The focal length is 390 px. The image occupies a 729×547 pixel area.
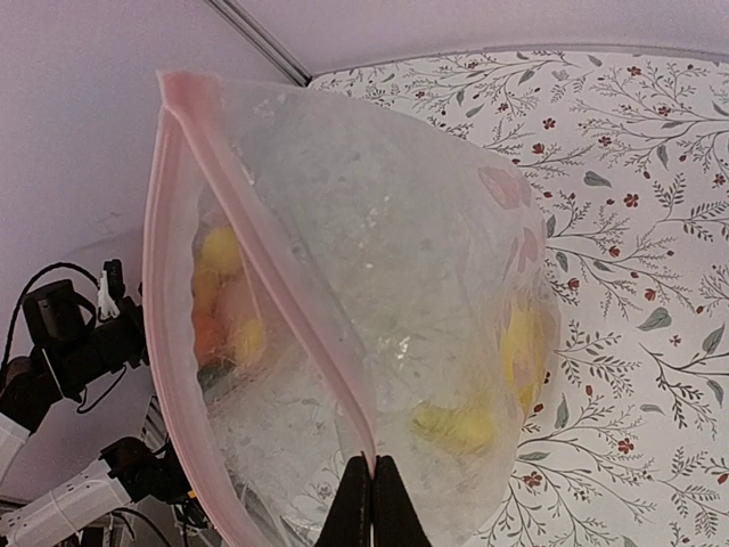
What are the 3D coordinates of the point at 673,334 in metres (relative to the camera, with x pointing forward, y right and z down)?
(0.267, 0.273, 0.056)

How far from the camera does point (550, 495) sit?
27.8cm

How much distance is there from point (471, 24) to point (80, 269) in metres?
0.727

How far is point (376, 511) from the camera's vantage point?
0.222ft

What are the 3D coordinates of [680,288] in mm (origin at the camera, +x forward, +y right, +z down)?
(275, 288, 16)

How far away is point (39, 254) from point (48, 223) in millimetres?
51

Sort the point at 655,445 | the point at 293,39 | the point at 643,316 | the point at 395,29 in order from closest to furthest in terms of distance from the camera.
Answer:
the point at 655,445
the point at 643,316
the point at 395,29
the point at 293,39

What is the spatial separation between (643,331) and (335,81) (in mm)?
657

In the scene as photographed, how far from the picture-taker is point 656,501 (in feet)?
0.732

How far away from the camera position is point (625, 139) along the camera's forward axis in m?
0.348

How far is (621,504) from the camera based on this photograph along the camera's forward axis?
24.0 centimetres

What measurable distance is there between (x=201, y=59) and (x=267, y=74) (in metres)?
0.157

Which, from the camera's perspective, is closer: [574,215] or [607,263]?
[607,263]

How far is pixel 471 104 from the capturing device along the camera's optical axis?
484 mm

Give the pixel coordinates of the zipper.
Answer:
(273,274)

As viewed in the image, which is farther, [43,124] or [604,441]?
[43,124]

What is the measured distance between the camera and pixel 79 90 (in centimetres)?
45.0

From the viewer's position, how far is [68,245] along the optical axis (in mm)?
496
